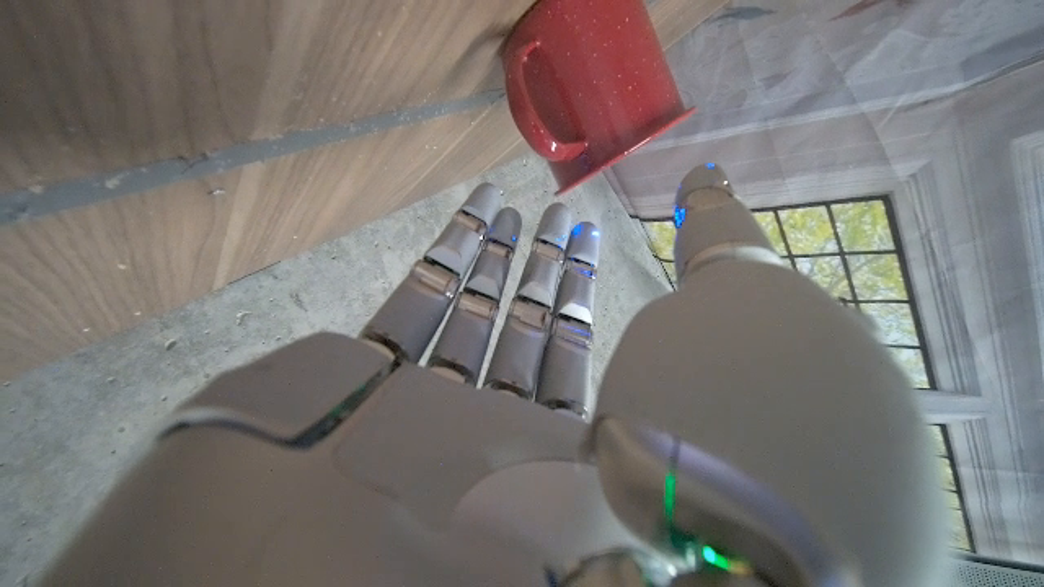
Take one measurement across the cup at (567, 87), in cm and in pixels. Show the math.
Real span ≈ 7.5 cm
Endpoints: (513, 115), (657, 43)
Apparent span = √((657 − 513)² + (115 − 43)²) = 161 px
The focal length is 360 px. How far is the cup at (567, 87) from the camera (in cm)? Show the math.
Depth = focal length × real span / apparent span = 360 × 7.5 / 161 = 16.8 cm
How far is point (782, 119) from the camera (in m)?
0.448
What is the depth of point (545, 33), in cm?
17.2
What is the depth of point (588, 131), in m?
0.179
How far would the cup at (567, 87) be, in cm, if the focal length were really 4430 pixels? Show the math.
Depth = focal length × real span / apparent span = 4430 × 7.5 / 161 = 206.4 cm
